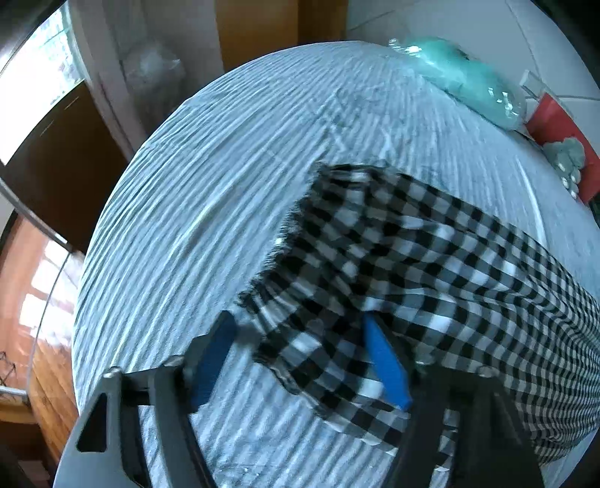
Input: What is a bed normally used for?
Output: Sleeping or resting
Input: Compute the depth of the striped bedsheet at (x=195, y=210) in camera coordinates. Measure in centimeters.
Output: Roughly 17.7 centimeters from the viewpoint.
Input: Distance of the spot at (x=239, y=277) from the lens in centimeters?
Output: Looks like 15.3 centimeters.
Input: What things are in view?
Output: A black and white checkered cloth item, a pale blue sheet on a bed, a shiny teal item, a red item, a small grey item, a wooden floor and two gripper fingers.
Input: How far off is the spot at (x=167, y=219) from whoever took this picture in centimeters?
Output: I'd estimate 17.3 centimeters.
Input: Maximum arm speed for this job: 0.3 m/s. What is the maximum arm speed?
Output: The maximum arm speed is 0.3 m/s.
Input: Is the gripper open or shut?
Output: The gripper is open, with its two fingers apart.
